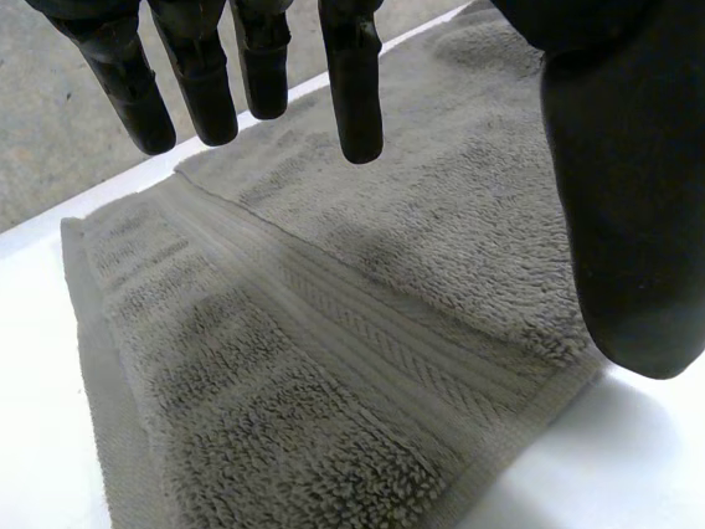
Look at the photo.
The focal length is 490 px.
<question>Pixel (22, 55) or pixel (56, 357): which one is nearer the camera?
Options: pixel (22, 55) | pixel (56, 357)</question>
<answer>pixel (56, 357)</answer>
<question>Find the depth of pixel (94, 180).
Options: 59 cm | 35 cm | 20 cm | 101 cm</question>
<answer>59 cm</answer>
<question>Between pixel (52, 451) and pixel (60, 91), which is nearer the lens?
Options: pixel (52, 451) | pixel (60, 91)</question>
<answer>pixel (52, 451)</answer>
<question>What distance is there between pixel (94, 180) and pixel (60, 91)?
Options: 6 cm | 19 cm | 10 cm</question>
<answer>10 cm</answer>
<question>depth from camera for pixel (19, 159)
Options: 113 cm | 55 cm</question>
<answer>55 cm</answer>
